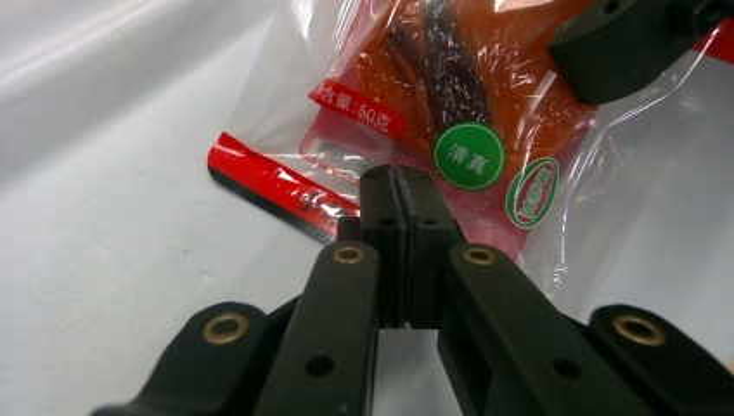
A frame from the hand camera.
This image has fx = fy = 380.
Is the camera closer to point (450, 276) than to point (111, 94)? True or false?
True.
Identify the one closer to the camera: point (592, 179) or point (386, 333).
Point (386, 333).
